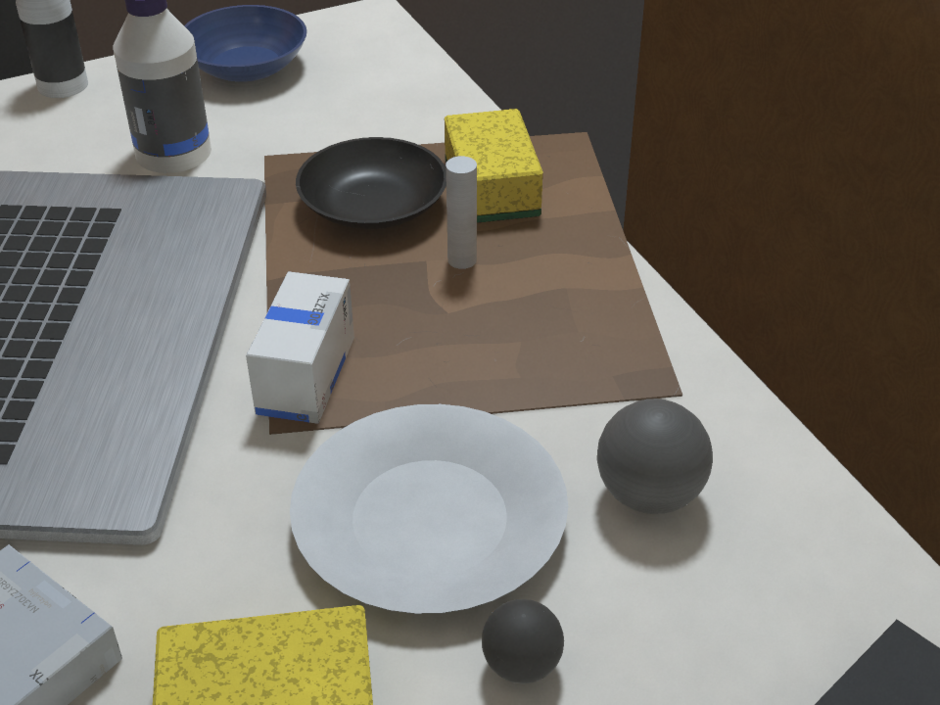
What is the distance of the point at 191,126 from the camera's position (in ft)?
3.339

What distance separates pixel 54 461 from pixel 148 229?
235mm

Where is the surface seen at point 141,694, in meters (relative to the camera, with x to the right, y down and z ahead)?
(-0.171, 0.178, 0.673)

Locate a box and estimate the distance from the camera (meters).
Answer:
(301, 347), 0.795 meters

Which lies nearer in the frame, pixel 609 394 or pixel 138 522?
pixel 138 522

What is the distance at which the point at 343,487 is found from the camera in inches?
30.27

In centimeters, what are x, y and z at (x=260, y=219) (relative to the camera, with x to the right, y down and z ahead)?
(-15.9, -10.1, 98.6)

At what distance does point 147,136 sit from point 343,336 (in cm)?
28.4

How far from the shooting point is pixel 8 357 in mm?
849

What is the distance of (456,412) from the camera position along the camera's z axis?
80.4cm

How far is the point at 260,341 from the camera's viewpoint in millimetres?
800

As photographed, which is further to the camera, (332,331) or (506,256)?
(506,256)

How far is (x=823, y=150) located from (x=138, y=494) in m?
0.747

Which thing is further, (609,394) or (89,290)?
(89,290)

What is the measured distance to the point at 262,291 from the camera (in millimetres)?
922

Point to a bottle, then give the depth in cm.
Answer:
(162, 89), 98.5 cm

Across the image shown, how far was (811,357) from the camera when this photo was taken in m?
1.335

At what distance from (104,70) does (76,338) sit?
1.268 feet

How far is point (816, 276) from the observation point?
1.285 meters
